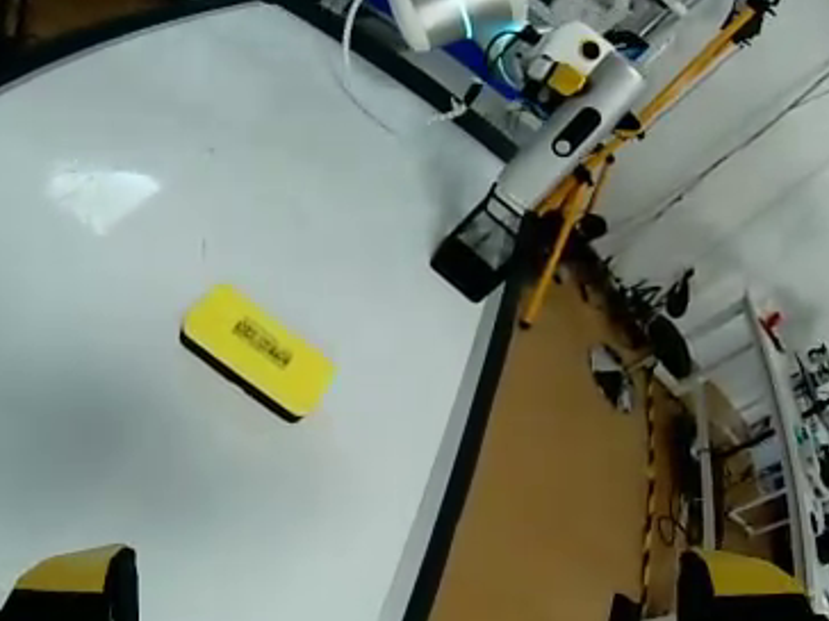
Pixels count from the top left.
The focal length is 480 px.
What does the yellow eraser at (231,333) measure lengthwise? (in cm)
My estimate is 10.8 cm.
